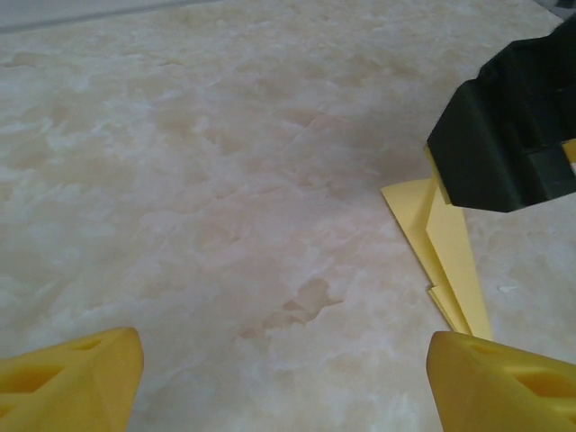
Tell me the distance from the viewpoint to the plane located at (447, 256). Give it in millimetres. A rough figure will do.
290 millimetres
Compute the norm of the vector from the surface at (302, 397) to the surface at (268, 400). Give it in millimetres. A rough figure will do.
22 millimetres
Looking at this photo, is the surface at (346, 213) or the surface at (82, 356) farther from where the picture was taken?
the surface at (346, 213)
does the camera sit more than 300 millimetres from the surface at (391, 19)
yep
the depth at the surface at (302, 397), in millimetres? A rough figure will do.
228 millimetres
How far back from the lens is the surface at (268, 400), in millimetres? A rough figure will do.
226 millimetres
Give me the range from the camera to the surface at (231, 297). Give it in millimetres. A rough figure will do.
260 millimetres
